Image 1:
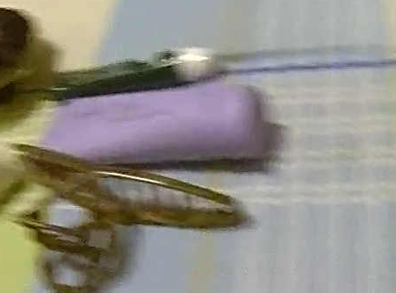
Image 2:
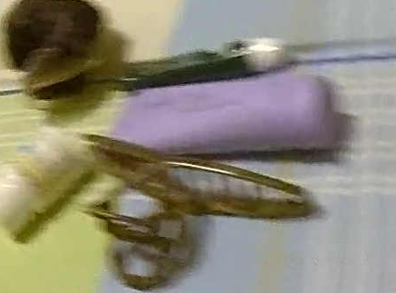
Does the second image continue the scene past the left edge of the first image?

yes

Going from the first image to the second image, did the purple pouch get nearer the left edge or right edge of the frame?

right edge

